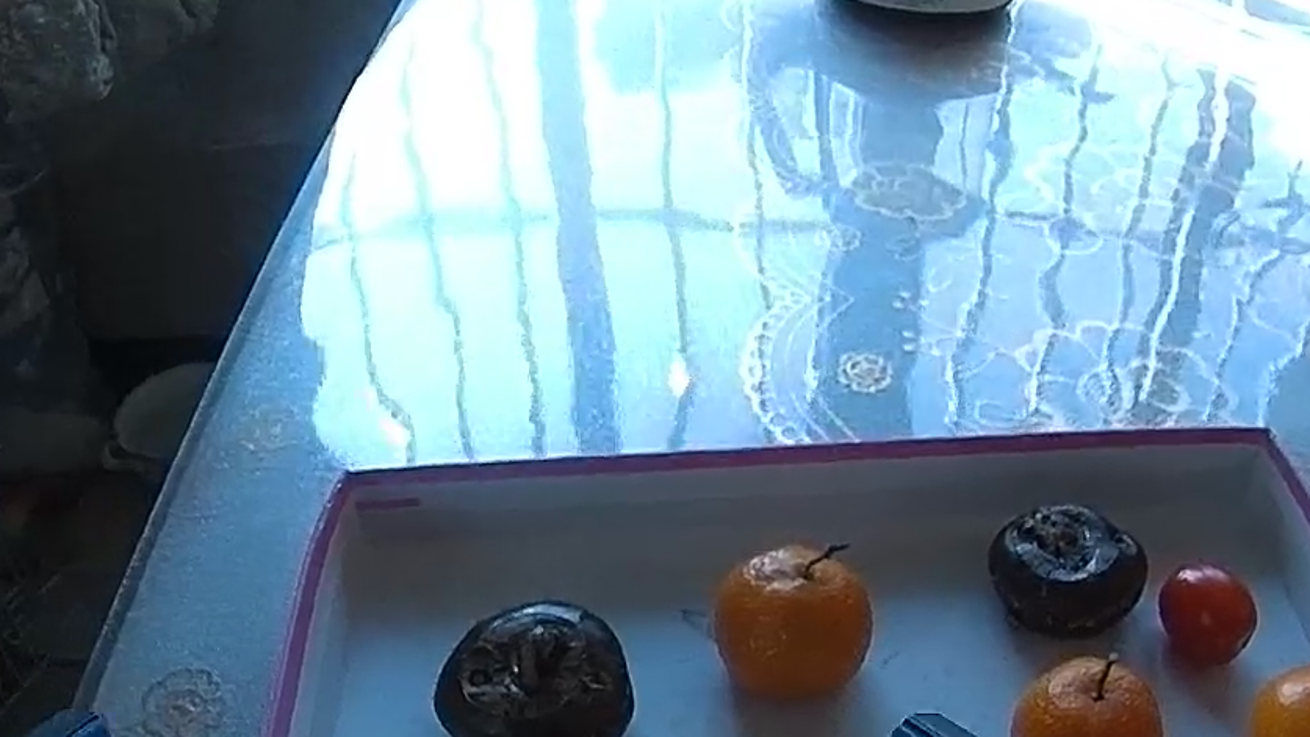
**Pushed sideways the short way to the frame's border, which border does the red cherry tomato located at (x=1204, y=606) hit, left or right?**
right

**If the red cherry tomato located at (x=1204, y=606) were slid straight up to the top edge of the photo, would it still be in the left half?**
no

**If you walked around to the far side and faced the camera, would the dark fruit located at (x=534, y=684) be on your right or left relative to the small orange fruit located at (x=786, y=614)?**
right

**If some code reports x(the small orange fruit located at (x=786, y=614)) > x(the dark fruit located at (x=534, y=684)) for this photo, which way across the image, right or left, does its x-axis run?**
right

